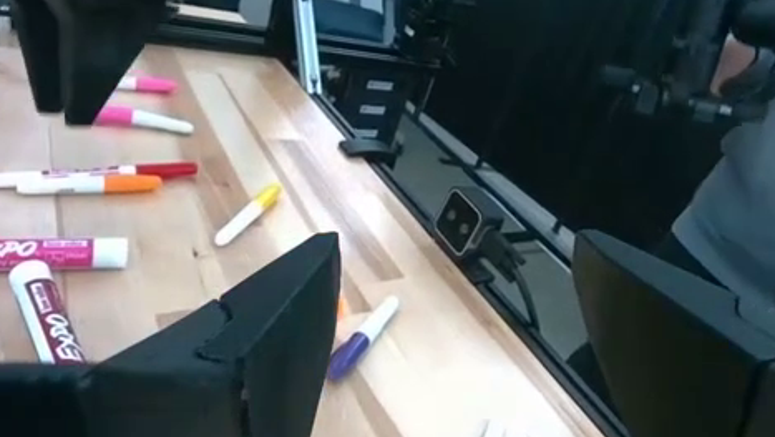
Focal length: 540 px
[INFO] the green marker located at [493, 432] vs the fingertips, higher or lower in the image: lower
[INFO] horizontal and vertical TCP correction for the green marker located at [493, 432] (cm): right: 4, then down: 19
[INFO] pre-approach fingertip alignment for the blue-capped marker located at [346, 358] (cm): left: 5, then down: 16
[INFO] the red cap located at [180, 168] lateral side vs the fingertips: left
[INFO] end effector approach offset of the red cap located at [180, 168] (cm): 30
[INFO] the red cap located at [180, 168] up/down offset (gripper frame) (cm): down: 9
